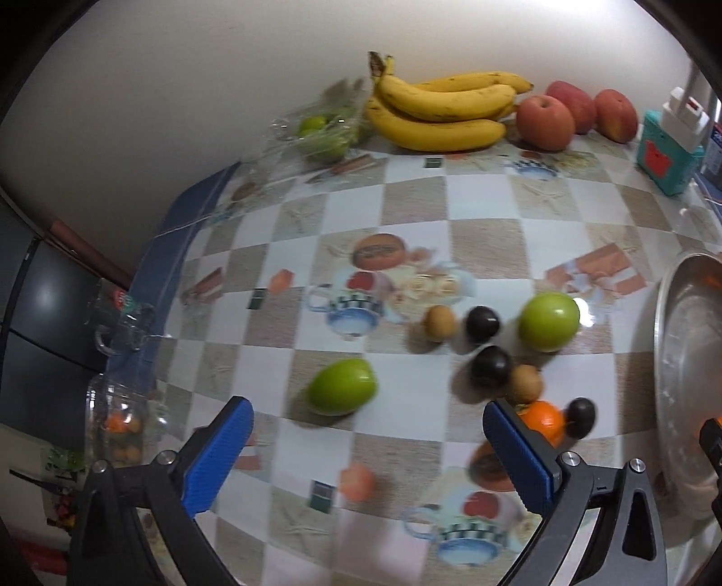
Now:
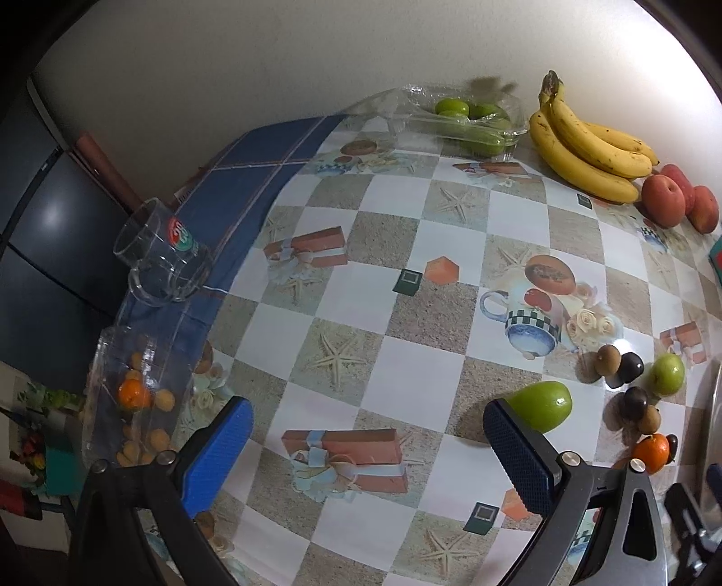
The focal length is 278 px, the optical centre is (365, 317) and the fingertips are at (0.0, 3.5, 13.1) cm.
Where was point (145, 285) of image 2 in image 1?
[110, 343]
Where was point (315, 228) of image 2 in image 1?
[207, 273]
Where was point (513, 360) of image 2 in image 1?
[334, 344]
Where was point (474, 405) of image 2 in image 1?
[302, 390]
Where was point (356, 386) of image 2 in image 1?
[226, 387]
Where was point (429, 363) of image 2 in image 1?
[268, 360]
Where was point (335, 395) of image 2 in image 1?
[216, 396]
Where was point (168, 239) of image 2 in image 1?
[115, 306]
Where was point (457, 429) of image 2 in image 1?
[289, 413]
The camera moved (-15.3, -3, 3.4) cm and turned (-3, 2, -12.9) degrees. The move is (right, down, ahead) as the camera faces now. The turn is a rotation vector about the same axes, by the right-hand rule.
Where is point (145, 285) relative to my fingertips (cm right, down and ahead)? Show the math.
Match in image 1: (110, 343)
Lens distortion: too large to triangulate
Depth: about 22.8 cm
Right of the camera: about -23.7 cm
Down from the camera: about -3.5 cm
From the fingertips = (right, down, depth) - fingertips = (-23.7, -3.5, 22.8) - (0.0, 3.5, 13.1) = (-23.7, -7.0, 9.7) cm
If I closed now, would that point be between the fingertips? no
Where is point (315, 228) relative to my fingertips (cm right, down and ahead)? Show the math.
Match in image 1: (207, 273)
Lens distortion: too large to triangulate
Depth: about 28.6 cm
Right of the camera: about -5.4 cm
Down from the camera: about -9.7 cm
From the fingertips = (right, down, depth) - fingertips = (-5.4, -9.7, 28.6) - (0.0, 3.5, 13.1) = (-5.4, -13.2, 15.5) cm
If I closed now, would that point be between the fingertips? no
